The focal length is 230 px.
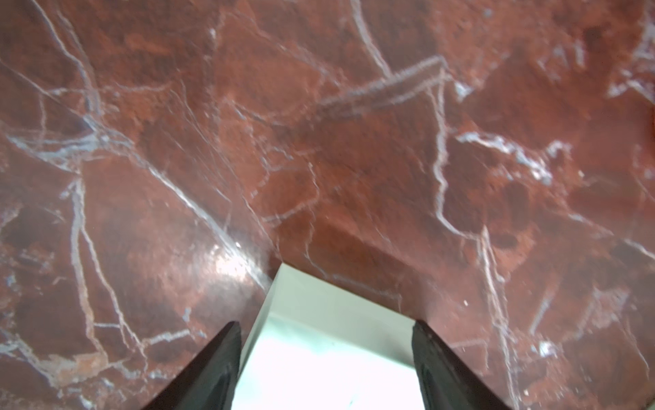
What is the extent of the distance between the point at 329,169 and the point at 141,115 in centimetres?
8.4

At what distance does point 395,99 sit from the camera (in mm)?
103

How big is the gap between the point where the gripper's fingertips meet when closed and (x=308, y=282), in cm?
2.4

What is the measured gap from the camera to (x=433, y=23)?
0.097 m

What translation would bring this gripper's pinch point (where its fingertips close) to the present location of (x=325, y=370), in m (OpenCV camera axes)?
(0.000, 0.009, -0.008)

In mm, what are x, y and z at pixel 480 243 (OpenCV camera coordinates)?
(82, 19, 122)

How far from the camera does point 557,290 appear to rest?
5.19 inches

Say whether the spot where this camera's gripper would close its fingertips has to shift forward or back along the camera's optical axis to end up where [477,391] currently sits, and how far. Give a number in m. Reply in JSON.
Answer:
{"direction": "back", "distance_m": 0.034}

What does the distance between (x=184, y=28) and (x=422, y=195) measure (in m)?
0.123

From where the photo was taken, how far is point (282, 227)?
113 mm

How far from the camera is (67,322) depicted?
11.7 centimetres

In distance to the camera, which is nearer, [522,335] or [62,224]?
[62,224]

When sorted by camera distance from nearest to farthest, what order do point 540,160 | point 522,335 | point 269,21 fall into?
point 269,21 → point 540,160 → point 522,335

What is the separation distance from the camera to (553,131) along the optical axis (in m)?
0.111

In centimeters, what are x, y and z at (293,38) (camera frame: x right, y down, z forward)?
(-1.3, -6.4, 9.5)

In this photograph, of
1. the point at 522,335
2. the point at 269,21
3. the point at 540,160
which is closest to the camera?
the point at 269,21

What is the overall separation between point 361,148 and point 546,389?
0.632 feet

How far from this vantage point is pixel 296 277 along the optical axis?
0.367 ft

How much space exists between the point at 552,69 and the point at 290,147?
12.4 centimetres

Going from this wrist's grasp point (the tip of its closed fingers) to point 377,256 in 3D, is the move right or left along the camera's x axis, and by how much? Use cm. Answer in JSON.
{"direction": "right", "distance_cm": 2.7}

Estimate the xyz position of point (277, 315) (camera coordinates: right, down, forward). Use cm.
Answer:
(-1.7, 3.8, 8.3)

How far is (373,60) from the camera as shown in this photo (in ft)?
0.324

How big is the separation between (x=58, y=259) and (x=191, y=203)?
0.070m

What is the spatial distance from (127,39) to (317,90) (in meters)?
0.078

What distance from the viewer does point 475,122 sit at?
0.107 m

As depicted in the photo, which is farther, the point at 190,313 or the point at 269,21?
the point at 190,313

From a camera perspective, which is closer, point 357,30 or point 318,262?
point 357,30
